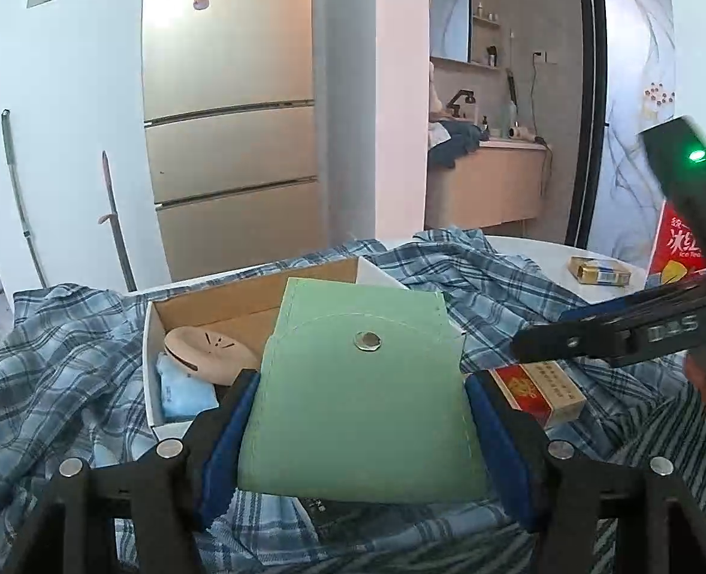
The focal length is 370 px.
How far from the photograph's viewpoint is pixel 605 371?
25.5 centimetres

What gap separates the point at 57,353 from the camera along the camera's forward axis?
0.27 metres

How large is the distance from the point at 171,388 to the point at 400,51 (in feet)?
4.37

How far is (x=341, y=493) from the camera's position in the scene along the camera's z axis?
0.09m

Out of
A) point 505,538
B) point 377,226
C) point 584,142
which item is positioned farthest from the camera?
point 584,142

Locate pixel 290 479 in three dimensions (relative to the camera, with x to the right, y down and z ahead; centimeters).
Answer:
(-1.6, 5.0, 8.6)

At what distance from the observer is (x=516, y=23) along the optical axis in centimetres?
166.0

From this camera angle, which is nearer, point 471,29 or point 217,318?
point 217,318

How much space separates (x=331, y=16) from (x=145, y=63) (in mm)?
935

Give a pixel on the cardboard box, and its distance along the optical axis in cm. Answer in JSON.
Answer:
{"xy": [222, 303], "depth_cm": 36.6}

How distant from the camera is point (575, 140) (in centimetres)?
163.3

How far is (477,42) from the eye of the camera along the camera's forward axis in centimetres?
167.9

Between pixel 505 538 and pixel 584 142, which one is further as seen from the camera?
pixel 584 142

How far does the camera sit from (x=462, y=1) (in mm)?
1537

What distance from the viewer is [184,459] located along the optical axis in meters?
0.07

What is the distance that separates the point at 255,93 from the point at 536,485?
1120mm

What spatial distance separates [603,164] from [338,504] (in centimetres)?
211.2

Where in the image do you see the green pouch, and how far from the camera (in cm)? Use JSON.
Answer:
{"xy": [366, 390], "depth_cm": 11.0}

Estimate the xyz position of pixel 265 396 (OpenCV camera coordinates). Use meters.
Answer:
(-0.026, 0.033, 0.105)
